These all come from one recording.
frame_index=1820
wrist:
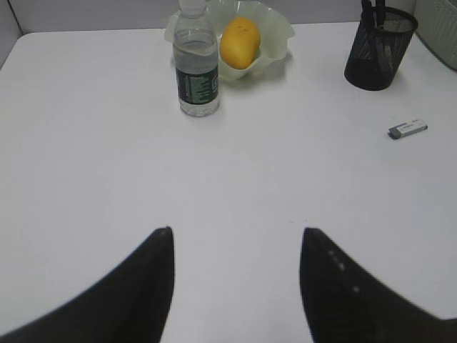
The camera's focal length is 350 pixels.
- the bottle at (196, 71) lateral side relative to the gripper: Left.
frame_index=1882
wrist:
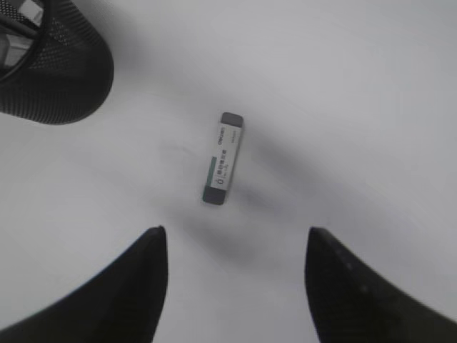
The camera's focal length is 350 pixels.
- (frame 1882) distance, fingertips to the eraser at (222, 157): 12 cm.
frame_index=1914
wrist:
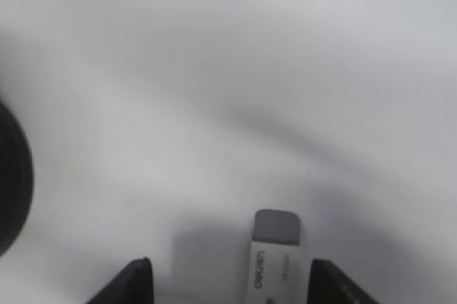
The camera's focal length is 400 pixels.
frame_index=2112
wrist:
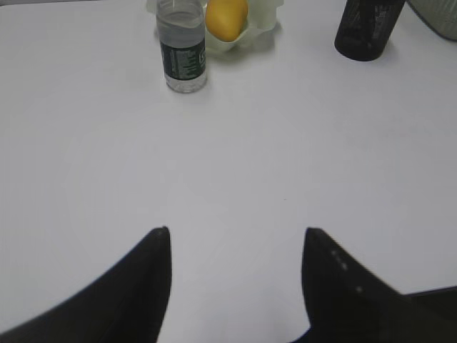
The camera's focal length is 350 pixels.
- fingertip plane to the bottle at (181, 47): 36 cm.
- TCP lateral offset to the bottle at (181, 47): 6 cm left.
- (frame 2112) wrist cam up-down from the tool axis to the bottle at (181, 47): 5 cm up.
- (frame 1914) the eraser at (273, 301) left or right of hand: Right.
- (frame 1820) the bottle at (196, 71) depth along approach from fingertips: 36 cm.
